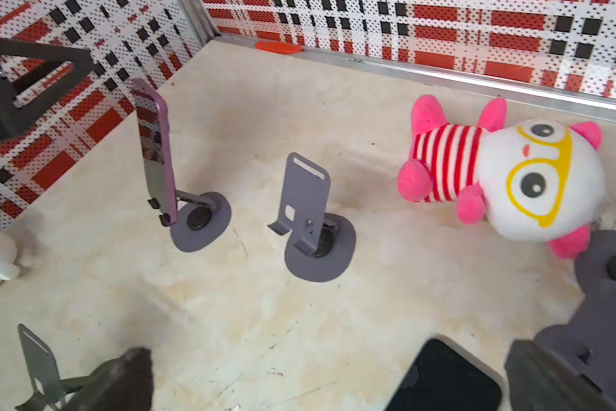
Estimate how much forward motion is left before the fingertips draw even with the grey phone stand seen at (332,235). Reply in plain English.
In the gripper's forward direction, the gap from the tips to the grey phone stand seen at (332,235) measures 0.284 m.
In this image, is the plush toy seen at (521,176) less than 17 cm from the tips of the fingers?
no
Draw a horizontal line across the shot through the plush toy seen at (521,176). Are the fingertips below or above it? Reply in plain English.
The fingertips appear below the plush toy seen at (521,176) in the shot.
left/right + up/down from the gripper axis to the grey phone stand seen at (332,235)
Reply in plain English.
Aligning the claw with the grey phone stand seen at (332,235) in the tool frame takes 0.006 m to the right and 0.172 m down.
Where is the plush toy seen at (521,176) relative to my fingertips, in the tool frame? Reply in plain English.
The TCP reaches the plush toy seen at (521,176) after a tool-frame translation of 0.178 m to the right, 0.072 m down and 0.232 m forward.
